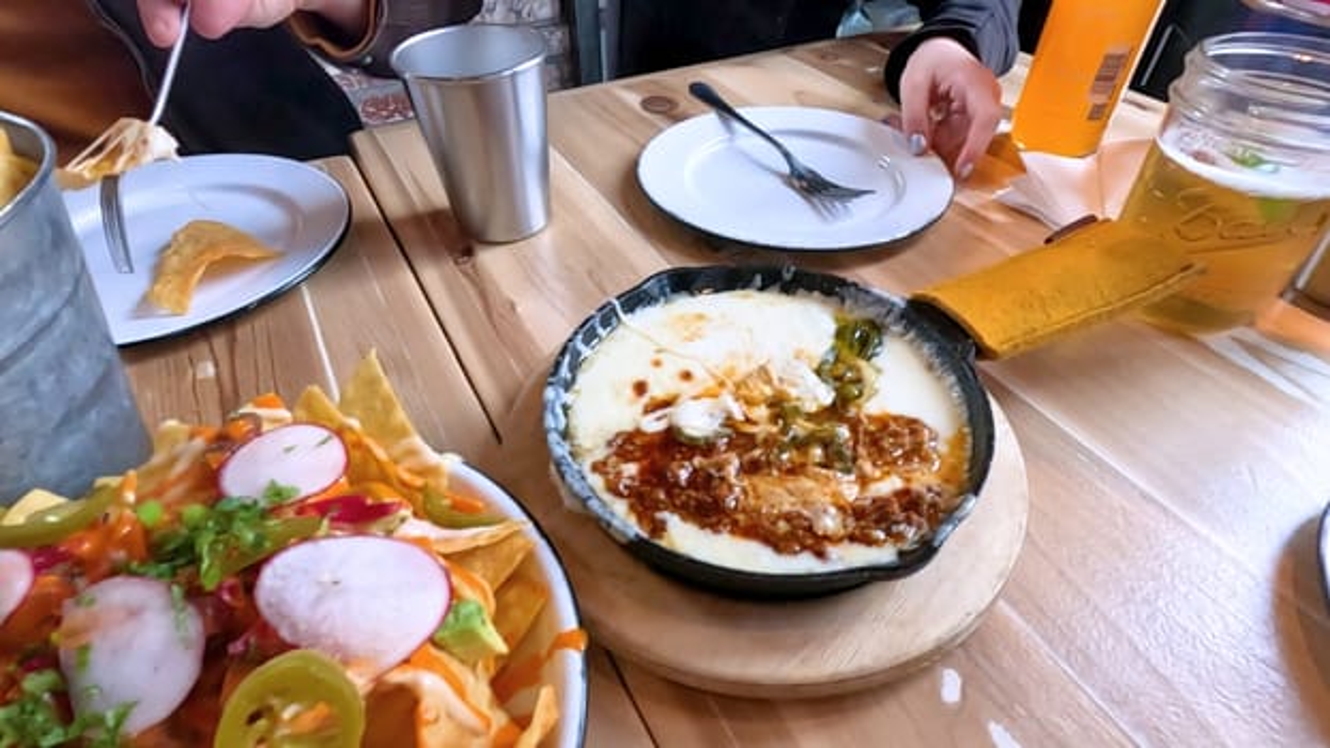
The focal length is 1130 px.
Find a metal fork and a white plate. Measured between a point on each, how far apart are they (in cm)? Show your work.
Metal fork: at (794, 165), depth: about 64.6 cm
White plate: at (762, 195), depth: about 63.1 cm
Offset across the image: about 2.8 cm
Depth offset = 64.6 - 63.1 = 1.5 cm
Total distance = sqrt(offset across the image^2 + depth offset^2) = sqrt(2.8^2 + 1.5^2) = 3.2 cm
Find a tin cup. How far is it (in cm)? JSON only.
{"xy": [484, 122], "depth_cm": 54.8}
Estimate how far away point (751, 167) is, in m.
0.659
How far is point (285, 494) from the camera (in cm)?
36.1
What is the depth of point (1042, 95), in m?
0.671
